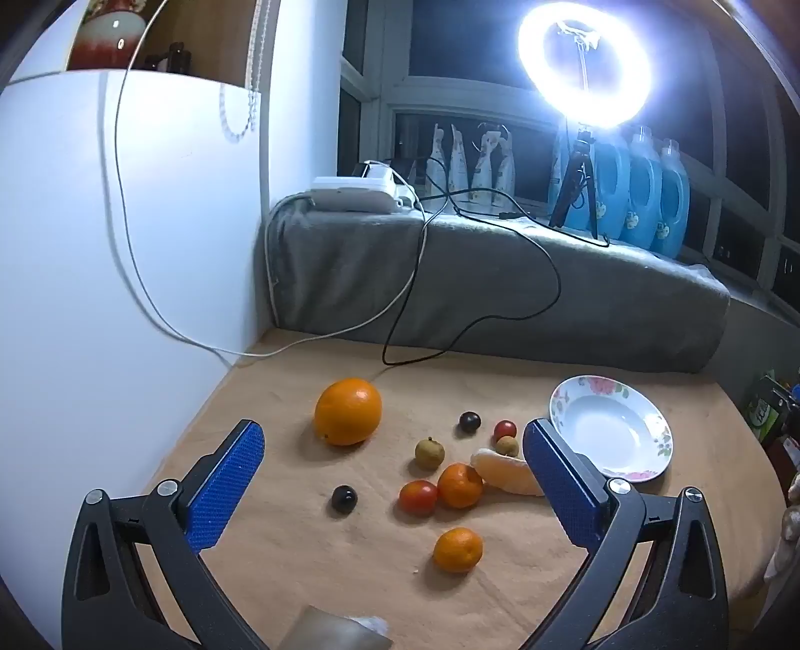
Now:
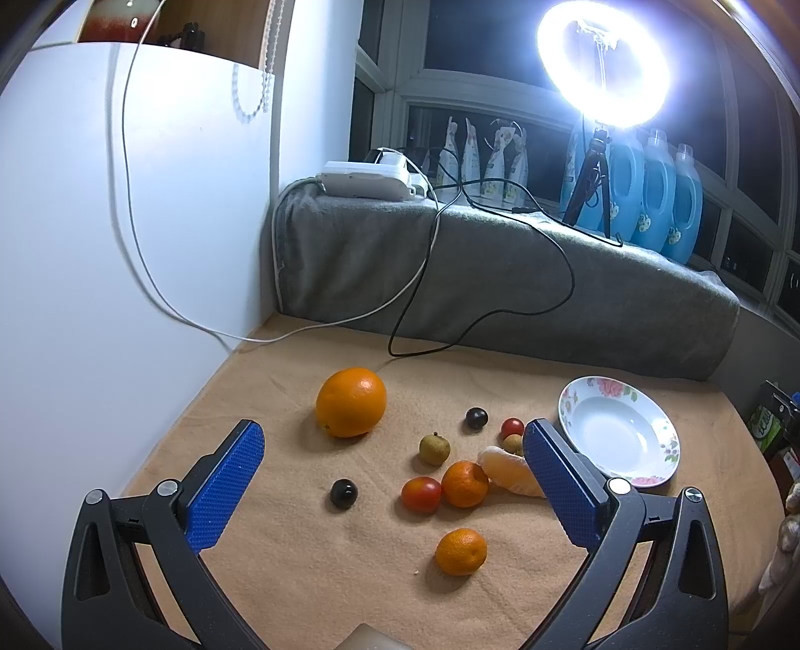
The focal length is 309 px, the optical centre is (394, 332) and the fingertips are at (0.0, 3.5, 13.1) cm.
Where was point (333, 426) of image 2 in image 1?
[331, 435]
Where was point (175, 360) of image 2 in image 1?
[176, 377]
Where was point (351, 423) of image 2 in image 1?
[348, 432]
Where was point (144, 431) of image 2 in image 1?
[148, 448]
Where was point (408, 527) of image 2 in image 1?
[407, 529]
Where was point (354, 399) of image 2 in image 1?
[350, 408]
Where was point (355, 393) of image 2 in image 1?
[351, 403]
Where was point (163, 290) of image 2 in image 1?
[162, 309]
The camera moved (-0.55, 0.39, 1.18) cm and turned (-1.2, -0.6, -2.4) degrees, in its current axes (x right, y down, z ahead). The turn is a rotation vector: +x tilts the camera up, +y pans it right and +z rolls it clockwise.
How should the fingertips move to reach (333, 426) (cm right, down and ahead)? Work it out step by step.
In image 1: (331, 435)
Lens distortion: small
Corrected for the turn = (331, 435) rotated by (1.2, 0.6, 2.4) degrees = (331, 425)
Disparity in x = 331 - 333 = -2 px, too small to triangulate
Depth ≈ 26.9 cm
Right of the camera ≈ -5.6 cm
Down from the camera ≈ 8.6 cm
Offset = (right, down, depth) - fingertips = (-5.6, 8.6, 26.9) - (0.0, 3.5, 13.1) = (-5.6, 5.1, 13.8) cm
If I closed now, would that point be between the fingertips? no
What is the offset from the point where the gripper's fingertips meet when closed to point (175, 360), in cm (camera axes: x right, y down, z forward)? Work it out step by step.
In image 1: (176, 377)
Lens distortion: too large to triangulate
Depth ≈ 26.3 cm
Right of the camera ≈ -22.9 cm
Down from the camera ≈ 2.9 cm
Offset = (right, down, depth) - fingertips = (-22.9, 2.9, 26.3) - (0.0, 3.5, 13.1) = (-22.9, -0.6, 13.2) cm
If I closed now, would that point be between the fingertips? no
